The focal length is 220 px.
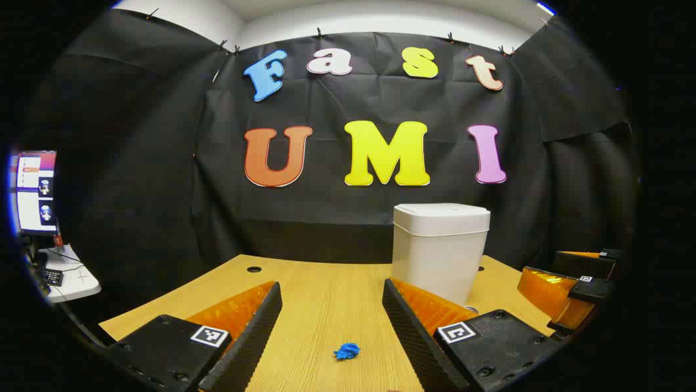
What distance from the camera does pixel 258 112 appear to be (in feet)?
2.682

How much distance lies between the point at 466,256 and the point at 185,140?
3.590 feet

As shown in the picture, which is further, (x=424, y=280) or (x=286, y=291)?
(x=286, y=291)

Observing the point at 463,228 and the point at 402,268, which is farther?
the point at 402,268

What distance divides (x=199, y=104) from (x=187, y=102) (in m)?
0.078

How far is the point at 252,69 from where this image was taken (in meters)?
0.817

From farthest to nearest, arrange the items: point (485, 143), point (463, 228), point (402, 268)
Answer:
point (485, 143)
point (402, 268)
point (463, 228)

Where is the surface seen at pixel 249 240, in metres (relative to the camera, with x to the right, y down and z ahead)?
(-0.406, 0.209, 0.792)

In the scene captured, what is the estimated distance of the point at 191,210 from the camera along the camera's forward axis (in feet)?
2.450

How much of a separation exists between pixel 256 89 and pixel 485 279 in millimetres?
1268

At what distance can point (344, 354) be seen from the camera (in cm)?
25.3

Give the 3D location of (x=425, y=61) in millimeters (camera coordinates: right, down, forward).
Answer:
(418, -783, 837)

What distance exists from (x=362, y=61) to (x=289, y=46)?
415 millimetres

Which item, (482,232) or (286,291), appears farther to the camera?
(286,291)

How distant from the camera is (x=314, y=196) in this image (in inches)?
31.62

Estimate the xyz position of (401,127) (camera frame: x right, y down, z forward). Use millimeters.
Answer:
(230, -326, 831)

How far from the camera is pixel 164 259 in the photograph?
58.4cm

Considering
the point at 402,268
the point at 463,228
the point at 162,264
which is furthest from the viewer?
the point at 162,264

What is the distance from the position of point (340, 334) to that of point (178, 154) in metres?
0.942

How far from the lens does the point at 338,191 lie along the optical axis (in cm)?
80.7

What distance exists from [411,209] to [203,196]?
0.837 metres

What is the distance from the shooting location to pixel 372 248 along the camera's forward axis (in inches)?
30.50

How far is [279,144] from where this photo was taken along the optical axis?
81.8 cm
